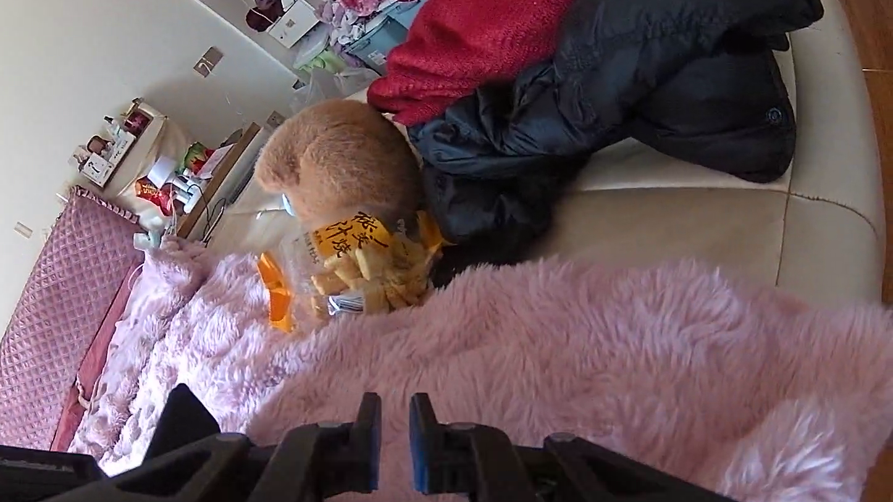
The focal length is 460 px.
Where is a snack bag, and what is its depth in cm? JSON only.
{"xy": [356, 264], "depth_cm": 35.0}
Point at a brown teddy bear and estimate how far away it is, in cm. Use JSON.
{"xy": [338, 158], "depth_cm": 37.4}
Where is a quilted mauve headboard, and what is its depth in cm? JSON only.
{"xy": [88, 255], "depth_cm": 171.8}
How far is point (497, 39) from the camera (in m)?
0.277
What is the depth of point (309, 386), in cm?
29.1
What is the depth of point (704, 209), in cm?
22.3
